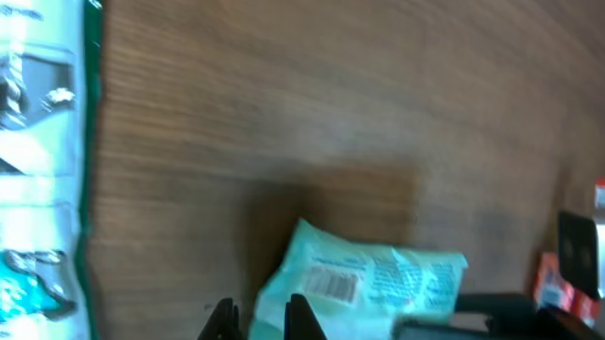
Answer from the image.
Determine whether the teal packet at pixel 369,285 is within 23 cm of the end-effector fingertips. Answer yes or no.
Yes

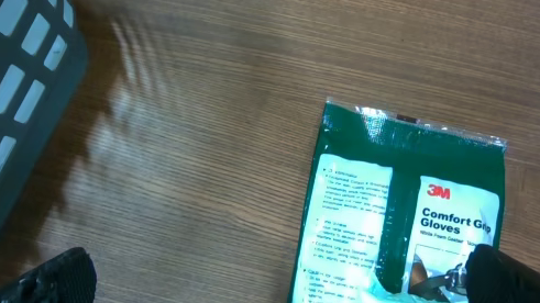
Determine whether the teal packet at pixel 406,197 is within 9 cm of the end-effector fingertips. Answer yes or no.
No

